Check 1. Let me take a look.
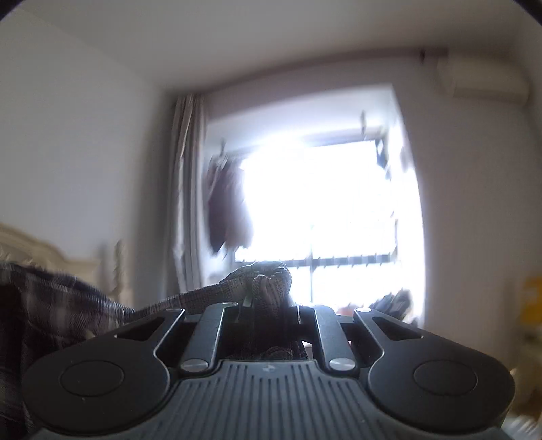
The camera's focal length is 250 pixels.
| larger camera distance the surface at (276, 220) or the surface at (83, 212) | The surface at (276, 220). |
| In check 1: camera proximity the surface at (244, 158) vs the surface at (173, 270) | The surface at (173, 270). |
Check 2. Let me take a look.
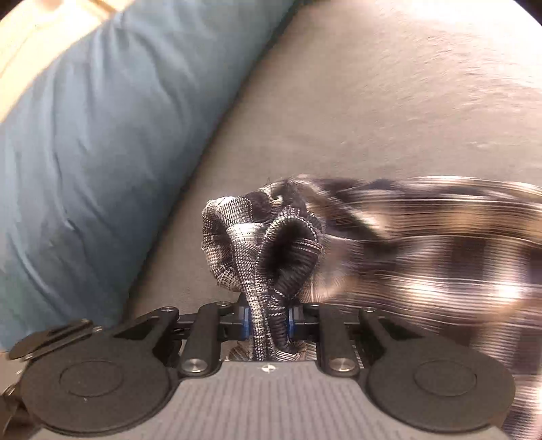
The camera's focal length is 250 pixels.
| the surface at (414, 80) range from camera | 18 cm. |
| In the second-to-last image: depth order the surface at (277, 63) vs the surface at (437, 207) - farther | The surface at (277, 63). |
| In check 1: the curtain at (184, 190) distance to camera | 159 cm. |
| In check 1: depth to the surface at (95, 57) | 106 cm. |
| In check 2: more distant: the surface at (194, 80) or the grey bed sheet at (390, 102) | The surface at (194, 80). |
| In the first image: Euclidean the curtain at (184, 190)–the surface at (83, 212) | 70 cm. |
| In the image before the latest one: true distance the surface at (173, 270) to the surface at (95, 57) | 159 cm. |
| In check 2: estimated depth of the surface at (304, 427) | 4 cm. |
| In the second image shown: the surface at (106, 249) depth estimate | 25 cm. |
